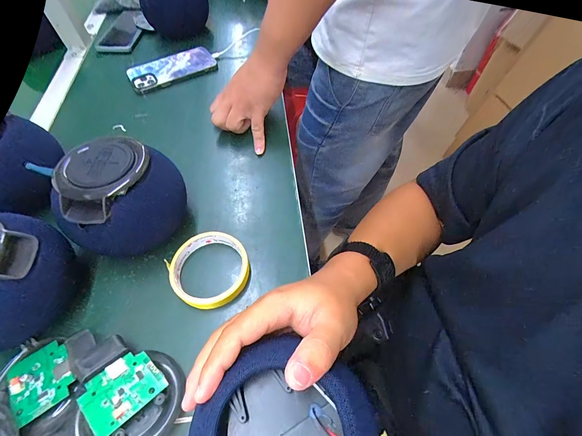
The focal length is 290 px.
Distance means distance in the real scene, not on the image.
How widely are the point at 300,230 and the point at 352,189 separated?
1.593 feet

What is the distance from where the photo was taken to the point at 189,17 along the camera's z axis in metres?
0.608

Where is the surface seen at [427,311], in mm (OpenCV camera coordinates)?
(157, 108, 335)

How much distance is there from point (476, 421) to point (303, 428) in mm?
163

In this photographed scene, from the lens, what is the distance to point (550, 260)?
20.9 cm

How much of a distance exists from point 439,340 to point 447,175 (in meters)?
0.195

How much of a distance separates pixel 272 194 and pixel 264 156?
0.074 meters

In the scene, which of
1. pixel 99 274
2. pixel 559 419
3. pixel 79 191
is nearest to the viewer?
pixel 559 419

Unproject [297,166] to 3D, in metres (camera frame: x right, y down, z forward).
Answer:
(0.016, -0.135, 0.762)

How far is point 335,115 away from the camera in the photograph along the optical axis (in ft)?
2.006

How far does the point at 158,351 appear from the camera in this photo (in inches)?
11.86

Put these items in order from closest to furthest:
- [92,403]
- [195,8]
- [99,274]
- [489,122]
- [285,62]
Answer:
[92,403], [99,274], [285,62], [195,8], [489,122]

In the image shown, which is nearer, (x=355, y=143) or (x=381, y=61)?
(x=381, y=61)

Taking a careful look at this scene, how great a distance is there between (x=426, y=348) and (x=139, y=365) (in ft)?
0.979

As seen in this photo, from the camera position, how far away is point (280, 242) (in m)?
0.372

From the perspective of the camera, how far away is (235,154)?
454 mm

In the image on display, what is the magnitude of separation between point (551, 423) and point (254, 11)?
2.943 feet

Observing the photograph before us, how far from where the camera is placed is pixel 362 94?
55.5cm

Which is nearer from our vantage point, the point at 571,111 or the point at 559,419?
the point at 559,419

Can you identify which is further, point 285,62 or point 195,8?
point 195,8

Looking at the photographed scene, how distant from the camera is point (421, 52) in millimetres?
473

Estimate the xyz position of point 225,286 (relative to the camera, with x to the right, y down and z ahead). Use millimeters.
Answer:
(-76, 80, 338)

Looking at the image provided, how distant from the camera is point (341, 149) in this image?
67.7 cm
